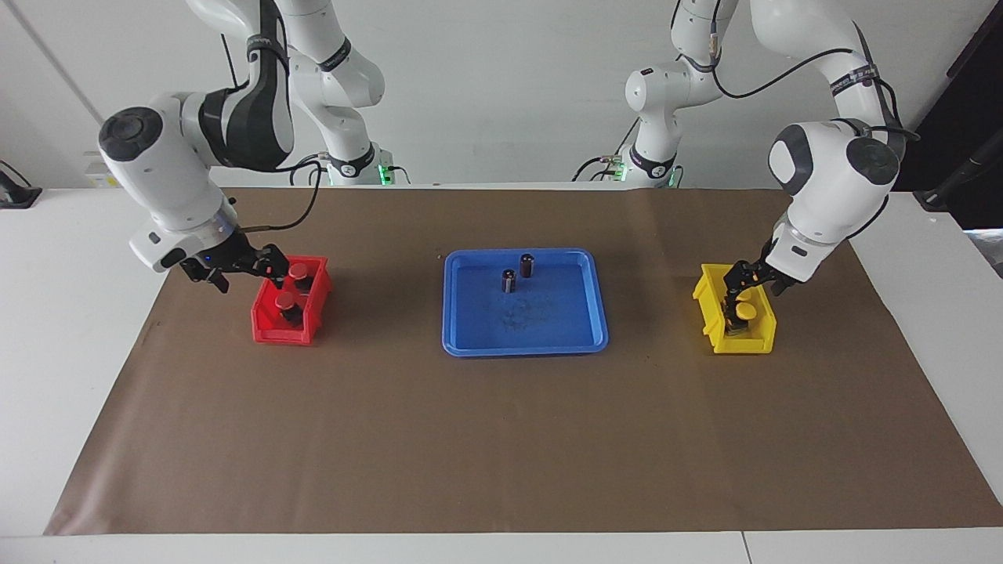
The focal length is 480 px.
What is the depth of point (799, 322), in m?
1.028
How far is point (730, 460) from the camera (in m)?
0.855
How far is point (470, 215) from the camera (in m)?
1.192
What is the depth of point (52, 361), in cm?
94.0
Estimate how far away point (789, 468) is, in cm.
85.0
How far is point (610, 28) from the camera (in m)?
1.544
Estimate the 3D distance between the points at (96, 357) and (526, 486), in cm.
87.4
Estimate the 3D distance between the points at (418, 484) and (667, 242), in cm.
76.4
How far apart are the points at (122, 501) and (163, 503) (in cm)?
6.7
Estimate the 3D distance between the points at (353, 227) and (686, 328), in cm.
79.7
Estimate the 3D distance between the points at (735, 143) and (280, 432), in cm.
190.0
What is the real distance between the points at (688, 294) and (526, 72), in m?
1.018
